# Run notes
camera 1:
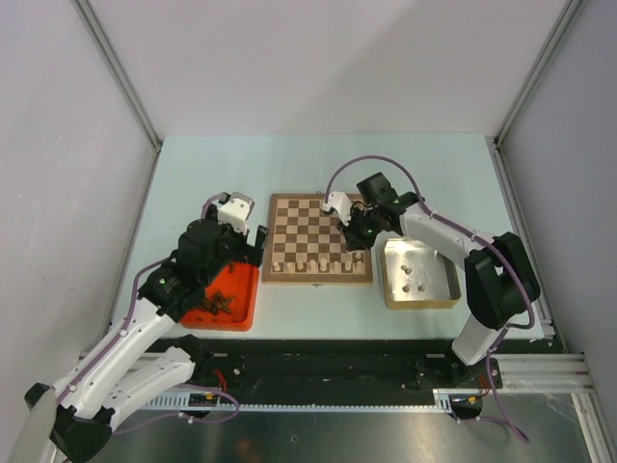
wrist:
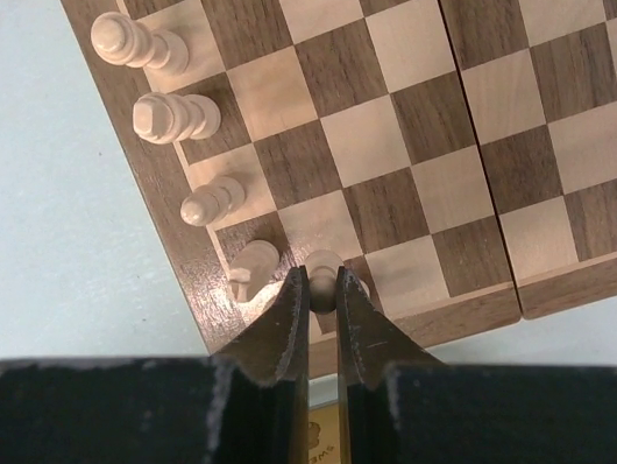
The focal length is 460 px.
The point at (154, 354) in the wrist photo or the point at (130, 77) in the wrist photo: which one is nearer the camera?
The point at (130, 77) in the wrist photo.

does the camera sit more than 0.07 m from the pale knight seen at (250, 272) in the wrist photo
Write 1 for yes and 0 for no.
1

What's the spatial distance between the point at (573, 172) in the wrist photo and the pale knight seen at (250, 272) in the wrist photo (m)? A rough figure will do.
0.14 m.

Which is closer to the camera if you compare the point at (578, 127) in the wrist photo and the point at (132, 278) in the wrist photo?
The point at (578, 127) in the wrist photo.

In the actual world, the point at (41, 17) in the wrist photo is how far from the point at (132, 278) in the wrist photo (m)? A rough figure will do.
0.13 m.

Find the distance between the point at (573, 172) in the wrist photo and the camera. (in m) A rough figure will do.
0.18 m.

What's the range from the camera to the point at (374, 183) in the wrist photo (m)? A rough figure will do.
0.19 m.

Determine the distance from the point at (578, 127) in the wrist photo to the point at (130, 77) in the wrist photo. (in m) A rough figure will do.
0.18 m.

